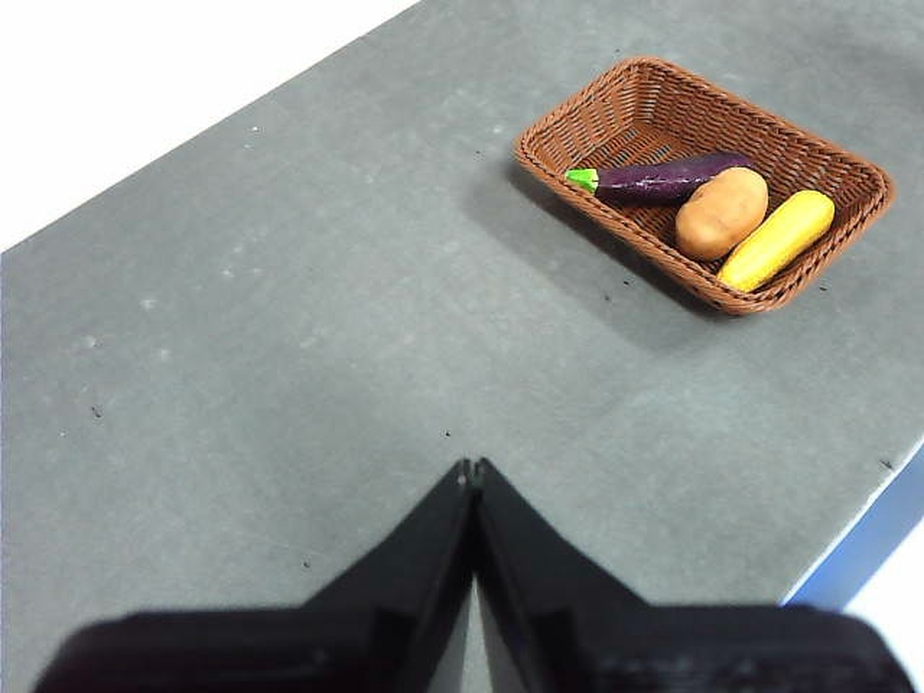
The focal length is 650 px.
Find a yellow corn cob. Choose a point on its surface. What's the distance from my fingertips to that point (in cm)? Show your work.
Where the fingertips would meet: at (472, 480), depth: about 13.3 cm
Yellow corn cob: at (800, 220), depth: about 54.5 cm
Forward = object depth - fingertip depth = 54.5 - 13.3 = 41.2 cm
Right of the fingertips: about 27.1 cm
Down from the fingertips: about -13.3 cm
Straight-line distance = sqrt(forward^2 + right^2 + down^2) = sqrt(41.2^2 + 27.1^2 + (-13.3)^2) = 51.1 cm
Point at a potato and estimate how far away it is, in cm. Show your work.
Location: (726, 208)
Edge pixels: (679, 249), (761, 178)
Size in pixels = sqrt((761 - 679)^2 + (249 - 178)^2) = 108 px
Physical size: about 9.2 cm
Distance from the camera = focal length * physical size / size in pixels = 650 * 9.2 / 108 = 55.4 cm
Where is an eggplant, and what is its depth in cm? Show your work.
Location: (659, 184)
Edge pixels: (657, 165), (662, 203)
Size in pixels = sqrt((662 - 657)^2 + (203 - 165)^2) = 38 px
Physical size: about 3.5 cm
Distance from the camera = focal length * physical size / size in pixels = 650 * 3.5 / 38 = 59.9 cm
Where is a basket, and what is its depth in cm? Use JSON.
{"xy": [650, 111], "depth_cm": 68.7}
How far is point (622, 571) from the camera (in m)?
0.465
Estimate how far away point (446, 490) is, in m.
0.113
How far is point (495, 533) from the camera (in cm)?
9.7
